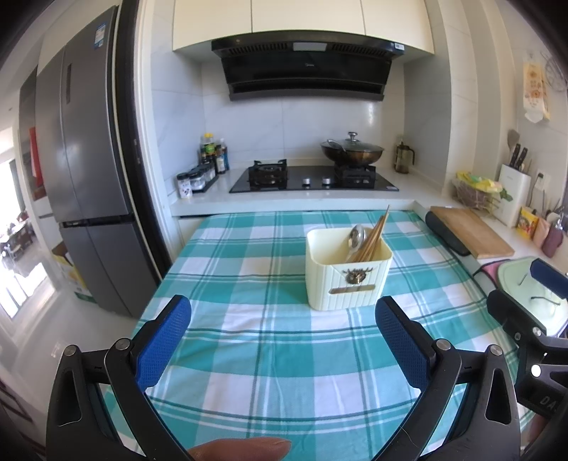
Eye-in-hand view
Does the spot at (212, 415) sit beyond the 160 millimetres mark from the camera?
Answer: Yes.
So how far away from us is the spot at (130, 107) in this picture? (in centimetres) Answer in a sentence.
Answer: Relative to the camera, the spot at (130, 107) sits at a depth of 55.1 centimetres.
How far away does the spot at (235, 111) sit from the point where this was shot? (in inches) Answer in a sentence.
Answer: Measured from the camera, the spot at (235, 111) is 44.7 inches away.
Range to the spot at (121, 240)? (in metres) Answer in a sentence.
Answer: From the viewpoint of this photo, the spot at (121, 240) is 0.858 metres away.
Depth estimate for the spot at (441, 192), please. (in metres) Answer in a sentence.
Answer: The spot at (441, 192) is at a depth of 0.835 metres.
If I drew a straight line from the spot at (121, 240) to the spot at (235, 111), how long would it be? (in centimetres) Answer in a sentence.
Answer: Between the spot at (121, 240) and the spot at (235, 111), the distance is 95.3 centimetres.
